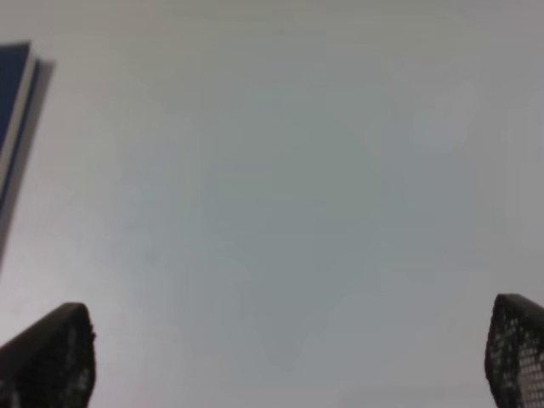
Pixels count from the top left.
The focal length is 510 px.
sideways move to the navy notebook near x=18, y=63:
211 mm to the left.
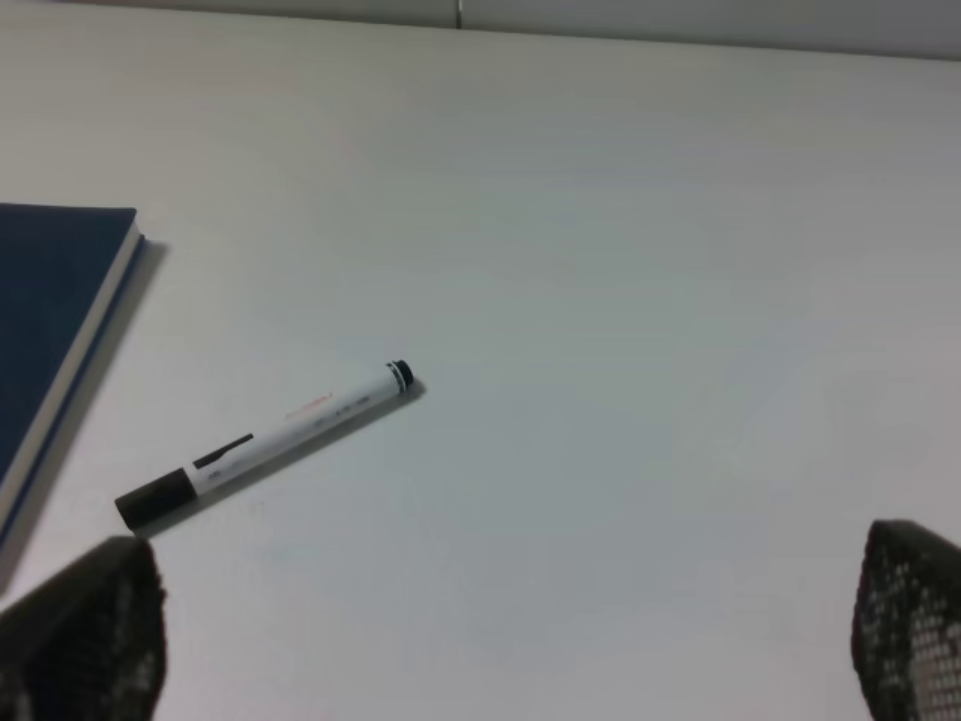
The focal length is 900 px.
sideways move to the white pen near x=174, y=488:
136 mm to the left.
